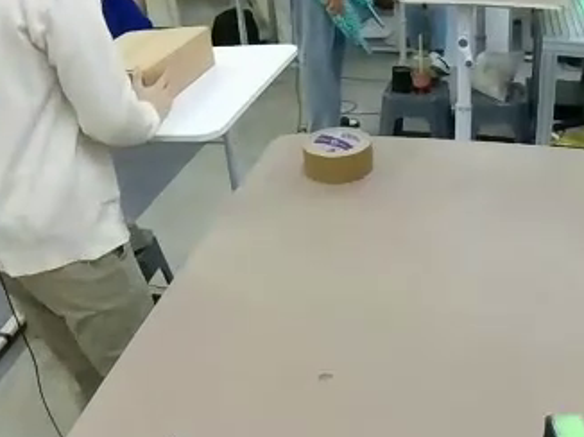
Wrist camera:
How far does the surface at (387, 201) lie from the point of view of this shot?
Answer: 958 mm
Compute the depth of the surface at (11, 63) in camera coordinates.
Answer: 918 mm
Tell me how far into the scene the surface at (497, 196) sits, measured from the camera.
Answer: 938 mm
Tell me the distance between the camera and the surface at (274, 337).
Answer: 727 mm
The surface at (497, 196) to the surface at (88, 224), how far?
Answer: 671 mm
How far apart, point to point, are the surface at (387, 201) and the surface at (274, 337)?
Answer: 324 mm
How far back from the lens is the surface at (568, 298)?
Answer: 729 mm
Which of the surface at (88, 224) and the surface at (56, 45) is at the front, depth-wise?
Answer: the surface at (56, 45)
